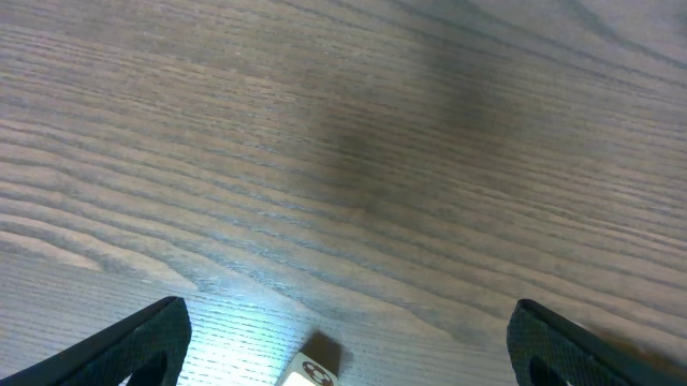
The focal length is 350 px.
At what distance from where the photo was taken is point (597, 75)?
0.243 m

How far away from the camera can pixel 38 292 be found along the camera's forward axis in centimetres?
21.3

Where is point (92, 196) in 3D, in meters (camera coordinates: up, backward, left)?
(-0.002, -0.221, 0.162)

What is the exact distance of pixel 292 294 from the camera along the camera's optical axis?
21.8cm

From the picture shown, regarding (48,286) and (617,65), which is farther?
(617,65)

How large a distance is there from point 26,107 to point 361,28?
22.9 centimetres

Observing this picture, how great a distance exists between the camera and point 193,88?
9.14 inches

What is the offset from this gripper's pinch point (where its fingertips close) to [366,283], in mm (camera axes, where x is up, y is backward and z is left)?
(-23, -125, -14)

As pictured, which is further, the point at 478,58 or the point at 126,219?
the point at 478,58

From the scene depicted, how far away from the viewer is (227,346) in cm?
21.3

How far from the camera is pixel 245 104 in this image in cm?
23.2

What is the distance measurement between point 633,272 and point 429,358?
0.482ft

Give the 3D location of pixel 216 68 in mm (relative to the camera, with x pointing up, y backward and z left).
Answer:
(85, -234, 88)

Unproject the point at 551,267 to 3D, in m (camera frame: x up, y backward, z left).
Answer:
(-0.048, -0.226, -0.134)

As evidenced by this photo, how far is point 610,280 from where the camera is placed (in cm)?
22.6

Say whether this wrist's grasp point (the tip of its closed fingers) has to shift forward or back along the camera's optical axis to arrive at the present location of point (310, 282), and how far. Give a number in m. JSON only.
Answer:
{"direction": "forward", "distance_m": 0.124}

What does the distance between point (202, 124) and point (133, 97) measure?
50 mm

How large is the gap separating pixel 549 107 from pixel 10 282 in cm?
36.7

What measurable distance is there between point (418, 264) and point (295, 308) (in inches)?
3.23

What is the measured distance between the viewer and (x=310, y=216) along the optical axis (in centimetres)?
22.5

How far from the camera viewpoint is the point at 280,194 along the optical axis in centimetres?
22.5

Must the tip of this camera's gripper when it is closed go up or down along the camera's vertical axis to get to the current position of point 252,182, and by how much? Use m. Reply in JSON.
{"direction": "up", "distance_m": 0.041}

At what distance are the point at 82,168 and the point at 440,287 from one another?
0.798 feet

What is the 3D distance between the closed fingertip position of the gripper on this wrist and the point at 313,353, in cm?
13.7

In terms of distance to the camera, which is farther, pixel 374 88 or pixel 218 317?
pixel 374 88
